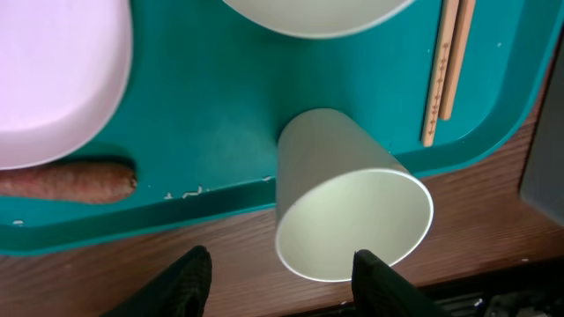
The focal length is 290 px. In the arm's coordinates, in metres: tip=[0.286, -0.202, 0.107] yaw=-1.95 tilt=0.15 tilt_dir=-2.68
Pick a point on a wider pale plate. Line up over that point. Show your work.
Wider pale plate: pixel (65, 36)
Spot straight below the gripper: (262, 120)
Gap right in the image: about -0.100 m
Gap up in the image: about 0.055 m
Image right, in the arm's axes = (cos(yaw), sin(yaw)) = (cos(-1.95), sin(-1.95)) = (-0.370, -0.929)
Image up, in the arm's axes = (-sin(yaw), cos(yaw)) = (0.929, -0.370)
Move = gap right * image right + gap up * image up = -0.100 * (-0.370, -0.929) + 0.055 * (0.929, -0.370) = (0.088, 0.073) m
Goal = tip + move = (0.286, -0.202) + (0.088, 0.073) = (0.374, -0.129) m
Distance to move = sqrt(0.088^2 + 0.073^2) = 0.114 m
Lined up already (within 0.02 m)? 0.114 >= 0.02, so no
